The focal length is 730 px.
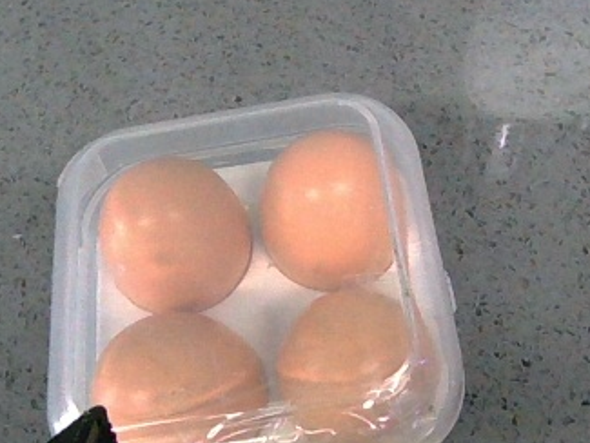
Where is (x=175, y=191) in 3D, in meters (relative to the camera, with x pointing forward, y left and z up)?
(0.193, 0.031, 0.007)

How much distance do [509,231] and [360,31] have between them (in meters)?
0.11

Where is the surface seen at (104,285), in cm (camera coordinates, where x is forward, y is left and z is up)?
(18.6, 4.8, -1.7)

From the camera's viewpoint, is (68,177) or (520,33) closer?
(68,177)

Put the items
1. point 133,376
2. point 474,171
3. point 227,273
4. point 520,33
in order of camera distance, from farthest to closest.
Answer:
point 520,33 → point 474,171 → point 227,273 → point 133,376

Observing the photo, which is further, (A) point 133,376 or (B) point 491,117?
(B) point 491,117

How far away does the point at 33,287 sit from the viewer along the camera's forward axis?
25.2cm

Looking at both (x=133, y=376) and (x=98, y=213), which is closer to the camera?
(x=133, y=376)

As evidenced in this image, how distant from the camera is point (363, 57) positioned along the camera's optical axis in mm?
291

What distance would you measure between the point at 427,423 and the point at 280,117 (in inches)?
3.51

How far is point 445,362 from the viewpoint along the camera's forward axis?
17.7cm

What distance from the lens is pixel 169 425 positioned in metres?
0.17

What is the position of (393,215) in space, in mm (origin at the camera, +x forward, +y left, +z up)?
(183, -25, 1)

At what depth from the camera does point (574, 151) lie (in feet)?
0.85

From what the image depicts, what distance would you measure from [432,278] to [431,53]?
0.452 ft

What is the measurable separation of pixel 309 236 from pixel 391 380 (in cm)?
4.5

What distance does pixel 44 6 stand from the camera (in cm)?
32.2

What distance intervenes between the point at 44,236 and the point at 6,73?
83 mm

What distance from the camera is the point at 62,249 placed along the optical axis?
0.629 ft

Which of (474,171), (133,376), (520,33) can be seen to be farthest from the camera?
(520,33)

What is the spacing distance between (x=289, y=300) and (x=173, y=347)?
35mm

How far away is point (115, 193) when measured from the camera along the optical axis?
7.70 inches

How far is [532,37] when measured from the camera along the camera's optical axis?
289mm
